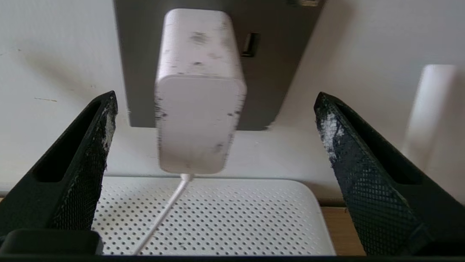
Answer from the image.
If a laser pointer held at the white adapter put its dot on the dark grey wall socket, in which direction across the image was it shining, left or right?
right

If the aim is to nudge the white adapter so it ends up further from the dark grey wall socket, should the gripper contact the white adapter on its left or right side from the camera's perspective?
right

